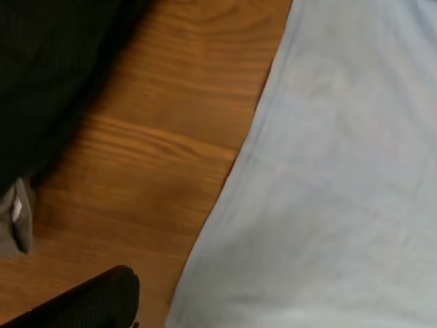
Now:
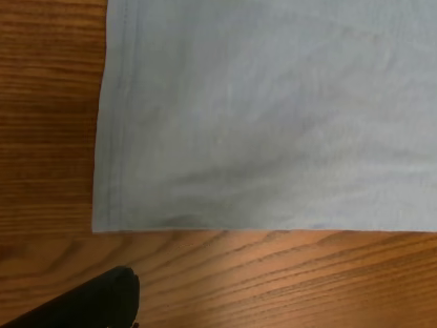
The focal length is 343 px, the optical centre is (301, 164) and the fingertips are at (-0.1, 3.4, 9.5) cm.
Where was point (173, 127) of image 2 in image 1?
[243, 258]
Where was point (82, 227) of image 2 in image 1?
[155, 320]
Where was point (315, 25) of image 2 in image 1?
[355, 206]
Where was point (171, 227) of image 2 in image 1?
out of view
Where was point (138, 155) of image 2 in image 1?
[213, 273]
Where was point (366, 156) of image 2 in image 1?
[380, 309]
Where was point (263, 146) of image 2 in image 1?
[302, 286]
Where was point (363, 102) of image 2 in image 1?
[383, 267]
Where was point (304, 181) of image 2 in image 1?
[328, 321]
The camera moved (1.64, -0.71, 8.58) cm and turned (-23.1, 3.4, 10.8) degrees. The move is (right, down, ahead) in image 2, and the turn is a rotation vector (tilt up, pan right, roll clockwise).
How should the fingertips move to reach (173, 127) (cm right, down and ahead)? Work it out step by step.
Same point in image 1: (243, 258)
Lens distortion: small
With the camera's turn undone = (243, 258) rotated by (23.1, -3.4, -10.8) degrees = (229, 129)
Disparity in x = 229 − 173 = 56 px
Pixels from centre = 229 − 301 = -72 px
Depth = (focal length × move right − pixels from centre × move ahead) ÷ disparity = (343 × 1.64 − (-72) × 8.58) ÷ 56 = (562.52 − (-617.76)) ÷ 56 = 1180.28 ÷ 56 = 21.1 cm
Right of the camera = (x − centre x) × depth ÷ focal length = (173 − 301) × 21.1 ÷ 343 = -7.9 cm
Down from the camera = (y − centre y) × depth ÷ focal length = (127 − 164) × 21.1 ÷ 343 = -2.3 cm
From the fingertips = (right, down, depth) − fingertips = (-7.9, -2.3, 21.1) − (-0.1, 3.4, 9.5) = (-7.8, -5.7, 11.6) cm
Would closing now pinch that exact spot? no
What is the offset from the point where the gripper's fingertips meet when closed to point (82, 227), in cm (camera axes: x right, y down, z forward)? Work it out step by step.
Same point in image 1: (155, 320)
Lens distortion: small
With the camera's turn undone = (155, 320) rotated by (23.1, -3.4, -10.8) degrees = (164, 198)
Disparity in x = 164 − 82 = 82 px
Pixels from centre = 164 − 301 = -137 px
Depth = (focal length × move right − pixels from centre × move ahead) ÷ disparity = (343 × 1.64 − (-137) × 8.58) ÷ 82 = (562.52 − (-1175.46)) ÷ 82 = 1737.98 ÷ 82 = 21.2 cm
Right of the camera ≈ -13.7 cm
Down from the camera ≈ 3.9 cm
From the fingertips = (right, down, depth) − fingertips = (-13.7, 3.9, 21.2) − (-0.1, 3.4, 9.5) = (-13.6, 0.5, 11.7) cm
Would closing now pinch that exact spot? no
